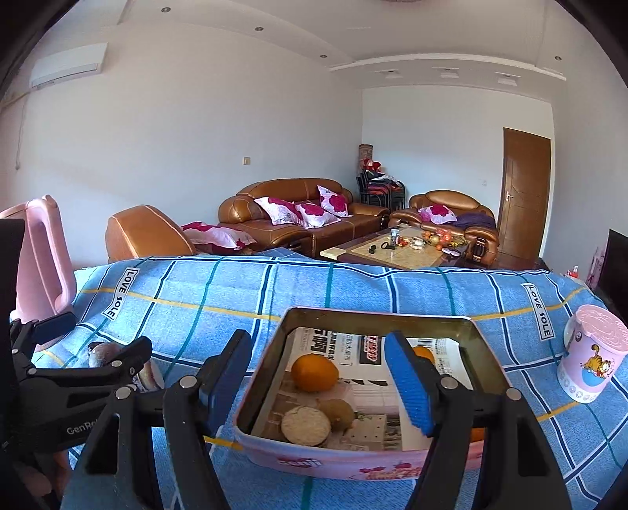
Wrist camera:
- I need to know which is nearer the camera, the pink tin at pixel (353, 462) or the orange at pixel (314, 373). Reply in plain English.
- The pink tin.
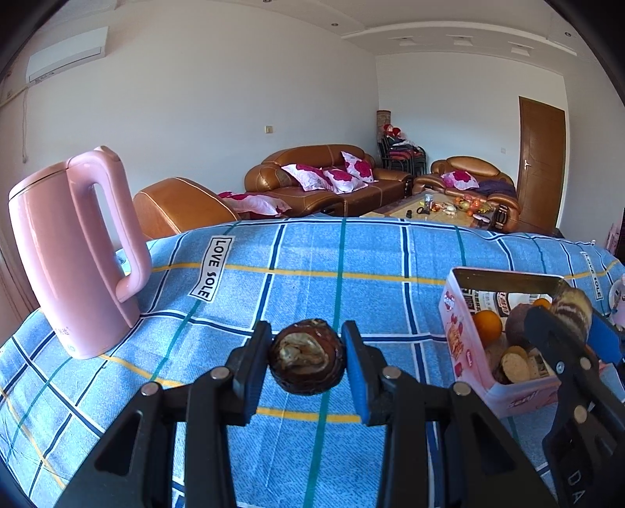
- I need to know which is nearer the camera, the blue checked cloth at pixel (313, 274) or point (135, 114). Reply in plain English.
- The blue checked cloth at pixel (313, 274).
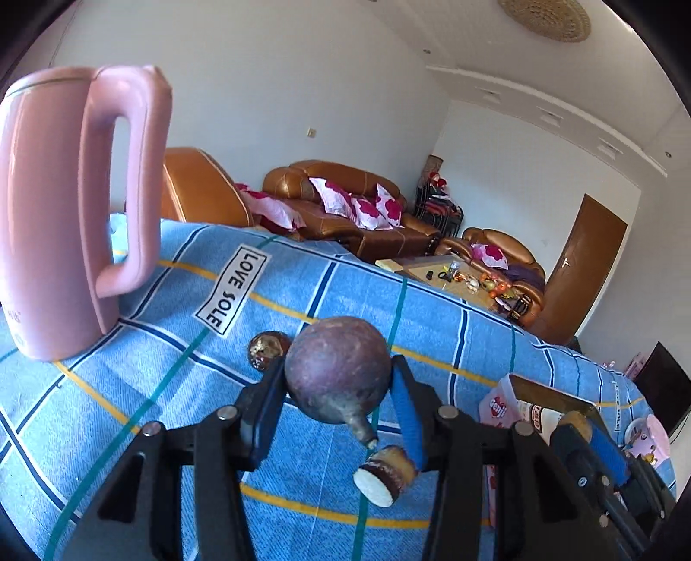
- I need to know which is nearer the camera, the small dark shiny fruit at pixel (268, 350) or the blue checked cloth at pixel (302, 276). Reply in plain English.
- The small dark shiny fruit.
